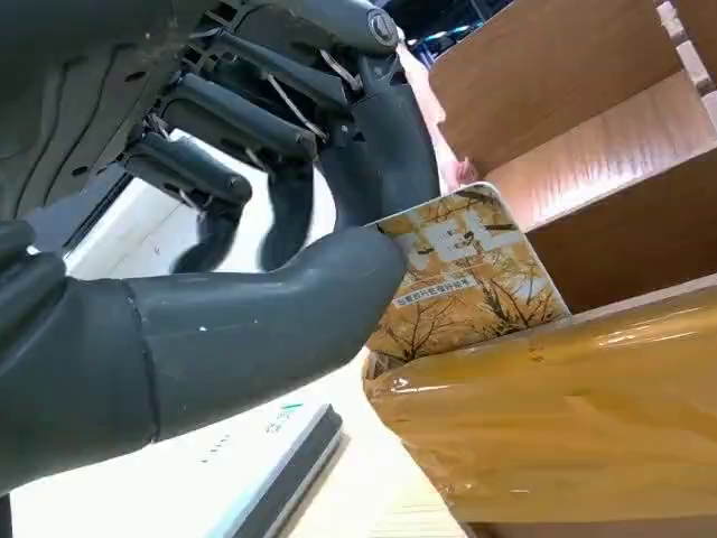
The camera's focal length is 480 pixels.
Operator: depth from camera for the point at (605, 28)
Answer in metres. Tell me briefly.
Robot: It's 0.200 m away.
Operator: Let me know how far beyond the point at (615, 89) the point at (495, 148) sits along the viewing direction. Answer in metres. Tell me briefly.
Robot: Something like 0.035 m.
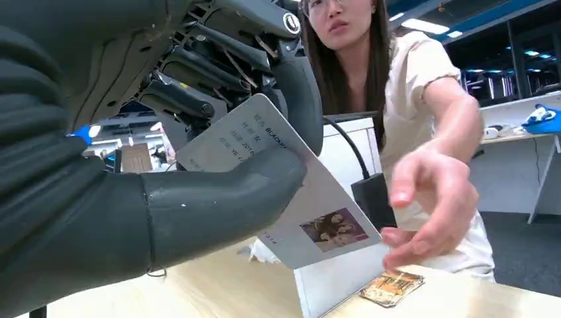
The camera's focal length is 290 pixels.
Operator: depth from camera for the point at (325, 83)
Answer in metres. Tell me briefly.
Robot: It's 0.669 m away.
Operator: Let me know how far beyond the point at (378, 15) the point at (488, 133) sits along the viewing direction. Answer in metres. Tell me briefly.
Robot: Something like 1.983 m.
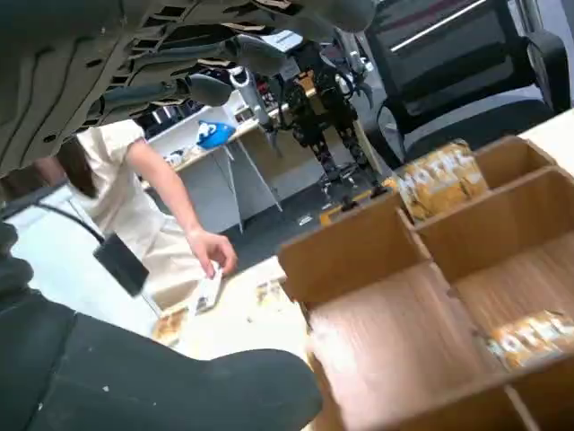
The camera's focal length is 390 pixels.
Operator: depth from camera for the box at (363, 259)
Answer in metres. Tell me briefly.
Robot: It's 0.283 m away.
